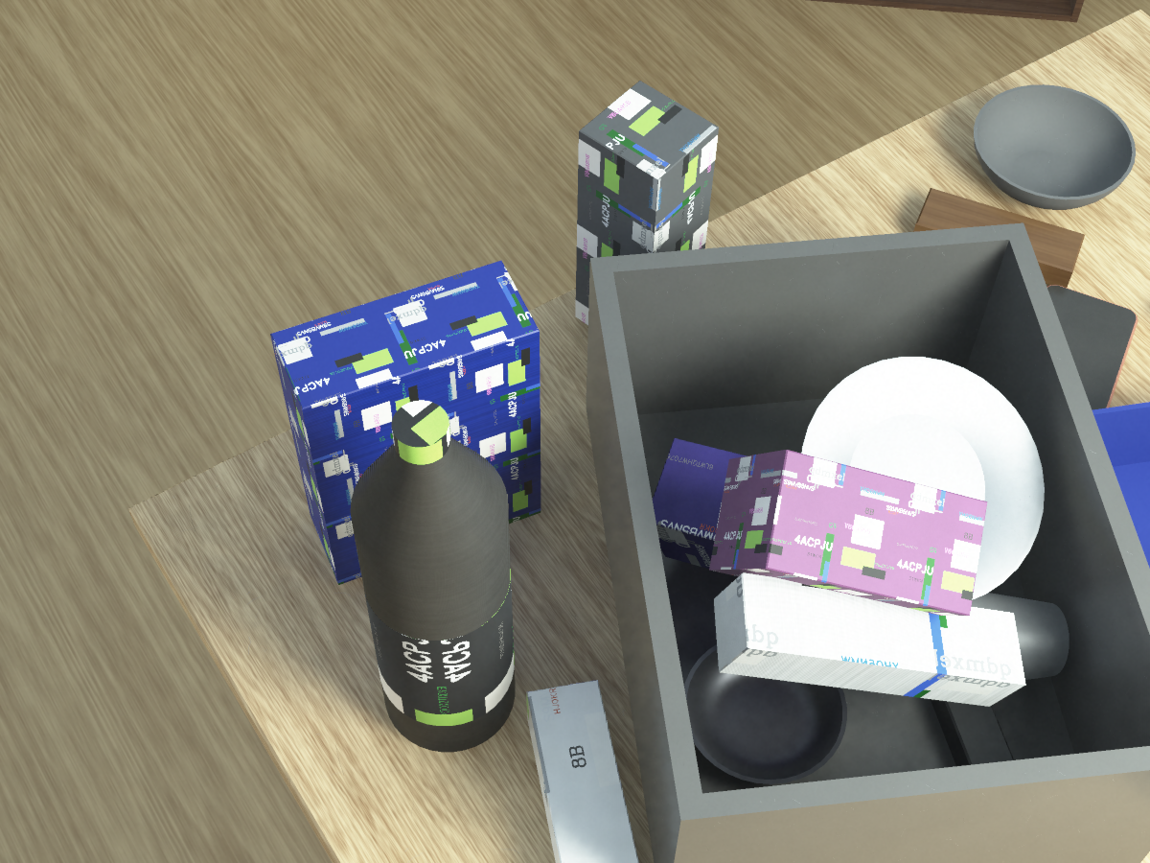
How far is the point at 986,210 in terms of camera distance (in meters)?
1.345

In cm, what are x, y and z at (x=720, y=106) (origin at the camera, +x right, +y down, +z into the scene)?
(23.5, -52.4, 268.5)

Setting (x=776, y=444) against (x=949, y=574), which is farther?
(x=776, y=444)

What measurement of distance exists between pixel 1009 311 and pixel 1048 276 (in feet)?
0.657

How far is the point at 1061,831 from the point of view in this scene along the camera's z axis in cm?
97.3

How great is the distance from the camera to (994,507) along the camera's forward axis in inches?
42.05

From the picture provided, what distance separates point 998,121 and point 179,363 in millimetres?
1346

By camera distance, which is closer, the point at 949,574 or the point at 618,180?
the point at 949,574

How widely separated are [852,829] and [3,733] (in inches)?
55.53

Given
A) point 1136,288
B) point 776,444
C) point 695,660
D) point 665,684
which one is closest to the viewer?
point 665,684

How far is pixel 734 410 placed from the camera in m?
1.253

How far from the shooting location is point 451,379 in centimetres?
103.1

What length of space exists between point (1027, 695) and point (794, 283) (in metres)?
0.320

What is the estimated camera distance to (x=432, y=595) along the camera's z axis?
36.38 inches

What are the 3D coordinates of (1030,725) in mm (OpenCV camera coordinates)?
(304, 196, 1106)

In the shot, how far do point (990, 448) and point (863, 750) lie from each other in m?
0.215

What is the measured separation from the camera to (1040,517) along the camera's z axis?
1.063m

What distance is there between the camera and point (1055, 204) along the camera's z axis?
1.338 m

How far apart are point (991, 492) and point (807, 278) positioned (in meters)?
0.194

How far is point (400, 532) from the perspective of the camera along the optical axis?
89.5cm

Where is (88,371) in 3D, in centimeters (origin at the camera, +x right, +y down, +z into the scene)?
(-69.2, -8.5, 236.2)

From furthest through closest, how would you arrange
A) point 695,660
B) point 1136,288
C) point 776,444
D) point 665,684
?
point 1136,288 > point 776,444 > point 695,660 > point 665,684
